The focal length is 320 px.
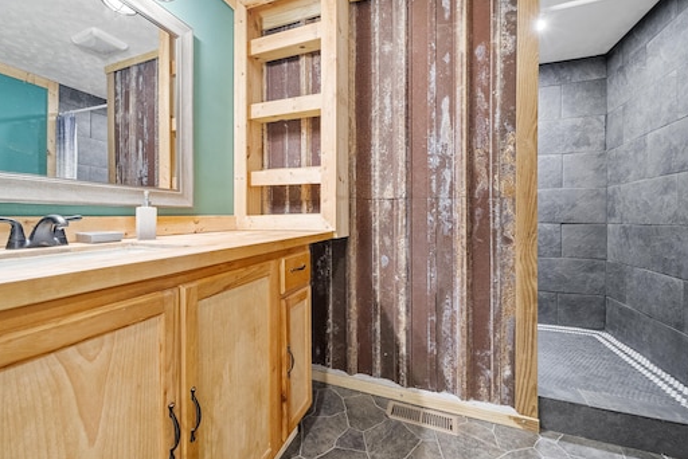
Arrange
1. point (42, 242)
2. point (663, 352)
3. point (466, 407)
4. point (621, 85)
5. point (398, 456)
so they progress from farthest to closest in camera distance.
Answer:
1. point (621, 85)
2. point (663, 352)
3. point (466, 407)
4. point (398, 456)
5. point (42, 242)

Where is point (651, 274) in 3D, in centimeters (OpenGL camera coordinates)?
(198, -28, -227)

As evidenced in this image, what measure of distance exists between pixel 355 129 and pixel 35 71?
4.80 feet

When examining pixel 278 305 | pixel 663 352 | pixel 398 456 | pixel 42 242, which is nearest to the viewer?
pixel 42 242

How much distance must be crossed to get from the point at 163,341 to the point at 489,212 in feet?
5.27

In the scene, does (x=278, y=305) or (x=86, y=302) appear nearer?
(x=86, y=302)

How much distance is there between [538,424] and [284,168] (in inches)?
75.3

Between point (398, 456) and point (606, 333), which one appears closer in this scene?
point (398, 456)

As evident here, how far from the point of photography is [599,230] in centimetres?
282

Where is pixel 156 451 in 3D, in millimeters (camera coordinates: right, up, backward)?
(-449, -526, -732)

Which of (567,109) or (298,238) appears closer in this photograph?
(298,238)

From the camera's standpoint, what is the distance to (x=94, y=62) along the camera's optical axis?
3.70 feet

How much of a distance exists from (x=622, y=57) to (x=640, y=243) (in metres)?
1.42

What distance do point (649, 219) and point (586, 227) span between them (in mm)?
563

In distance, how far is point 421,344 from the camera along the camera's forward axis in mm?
1872

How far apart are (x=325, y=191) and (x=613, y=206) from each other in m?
2.41

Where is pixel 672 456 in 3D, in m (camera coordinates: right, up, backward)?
(1.42, -0.99, -1.56)

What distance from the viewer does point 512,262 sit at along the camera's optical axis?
1.73 m

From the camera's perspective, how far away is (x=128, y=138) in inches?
49.2

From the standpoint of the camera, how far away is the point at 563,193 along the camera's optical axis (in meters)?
2.89

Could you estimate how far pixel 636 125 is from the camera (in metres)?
2.41

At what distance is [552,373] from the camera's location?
2045mm

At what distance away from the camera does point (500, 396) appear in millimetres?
1763
